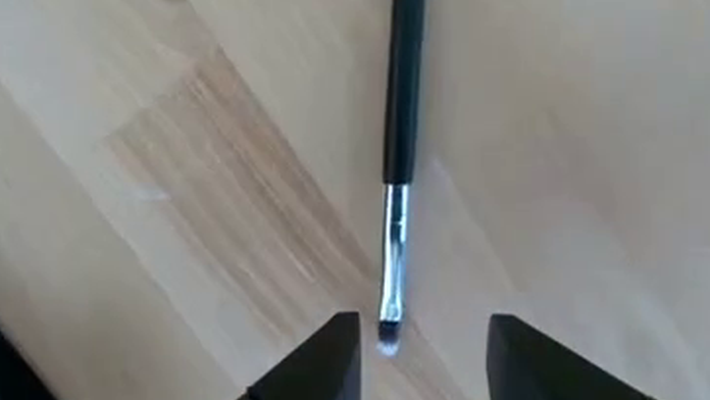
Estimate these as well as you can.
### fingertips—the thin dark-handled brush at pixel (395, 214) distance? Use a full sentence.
Right now, the thin dark-handled brush at pixel (395, 214) is 0.033 m from the gripper tips.

